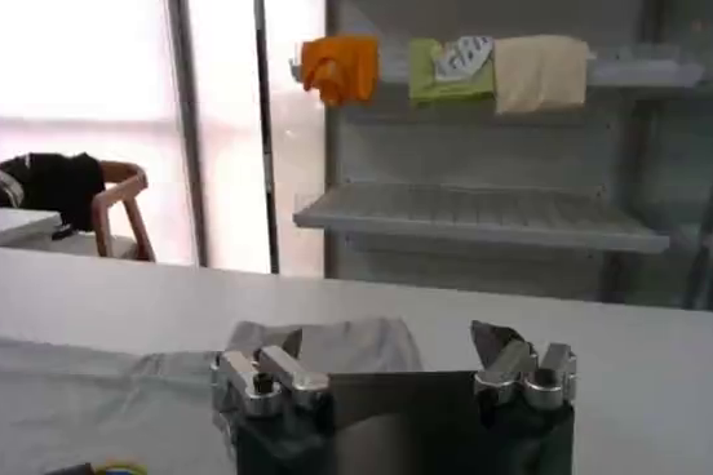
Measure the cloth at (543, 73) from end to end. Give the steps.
Physical span ≈ 19.3 cm
Endpoints: (494, 76), (586, 71)
Span in the image = √((586 - 494)² + (76 - 71)²) = 92 px
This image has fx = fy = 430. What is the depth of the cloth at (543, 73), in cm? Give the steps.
Depth = focal length · physical span / span in the image = 430 · 19.3 / 92 = 90.2 cm
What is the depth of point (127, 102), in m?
1.853
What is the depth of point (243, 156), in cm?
178.3
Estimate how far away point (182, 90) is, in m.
1.751
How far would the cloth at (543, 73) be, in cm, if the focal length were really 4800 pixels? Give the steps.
Depth = focal length · physical span / span in the image = 4800 · 19.3 / 92 = 1007.0 cm
